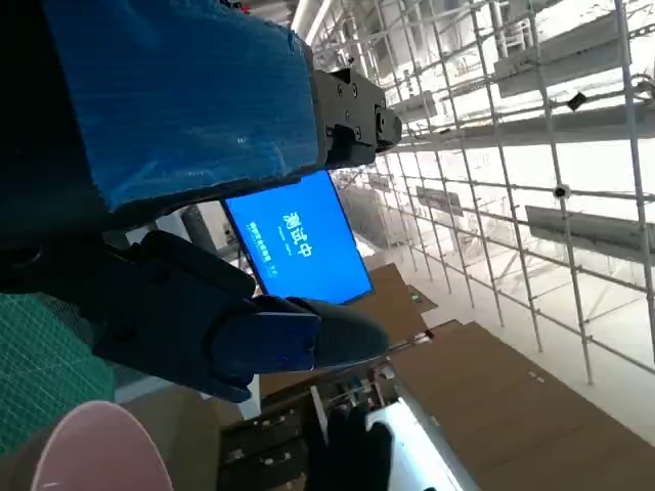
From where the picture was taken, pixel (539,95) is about 2.9 metres away.
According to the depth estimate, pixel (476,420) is 2.5 metres from the camera.
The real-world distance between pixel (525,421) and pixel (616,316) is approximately 1.2 metres.
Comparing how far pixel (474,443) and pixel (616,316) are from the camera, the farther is pixel (616,316).
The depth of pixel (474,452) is 2.3 metres.
